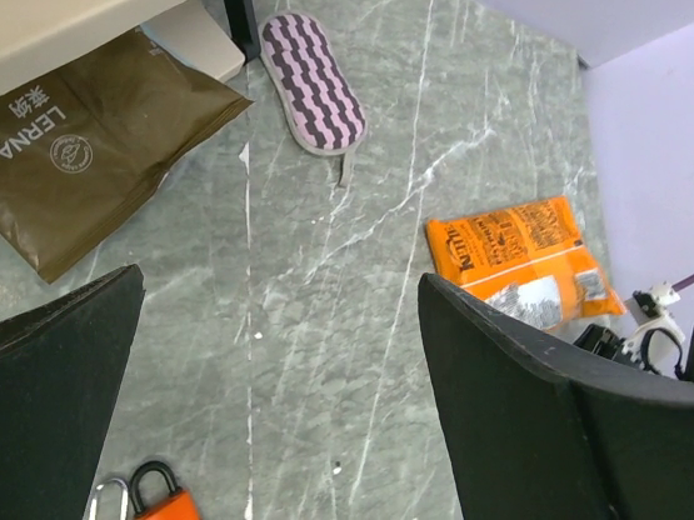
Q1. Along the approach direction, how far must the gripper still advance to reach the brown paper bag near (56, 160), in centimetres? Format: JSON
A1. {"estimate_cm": 15.3}

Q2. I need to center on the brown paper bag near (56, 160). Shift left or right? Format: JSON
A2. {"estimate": "left"}

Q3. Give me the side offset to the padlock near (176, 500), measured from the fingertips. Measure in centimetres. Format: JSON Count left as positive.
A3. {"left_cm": 8.1}

